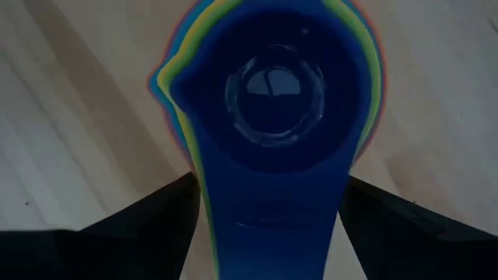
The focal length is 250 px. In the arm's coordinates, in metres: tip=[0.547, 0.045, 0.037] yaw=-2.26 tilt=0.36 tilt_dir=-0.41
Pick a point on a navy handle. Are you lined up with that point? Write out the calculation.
Navy handle: at (268, 226)
Going straight down, the gripper lands at: (274, 186)
Error right in the image ≈ -0.002 m
Error up in the image ≈ -0.013 m
Image right, in the arm's axes = (cos(yaw), sin(yaw)) = (cos(-2.26), sin(-2.26)) = (-0.636, -0.772)
Image up, in the arm's axes = (-sin(yaw), cos(yaw)) = (0.772, -0.636)
Move = error right × image right + error up × image up = -0.002 × (-0.636, -0.772) + (-0.013) × (0.772, -0.636) = (-0.009, 0.010) m
New position = tip + move = (0.547, 0.045) + (-0.009, 0.010) = (0.538, 0.055) m
Distance to move = √((-0.009)² + 0.010²) = 0.013 m
Lined up (within 0.02 m)? 0.013 < 0.02, so yes
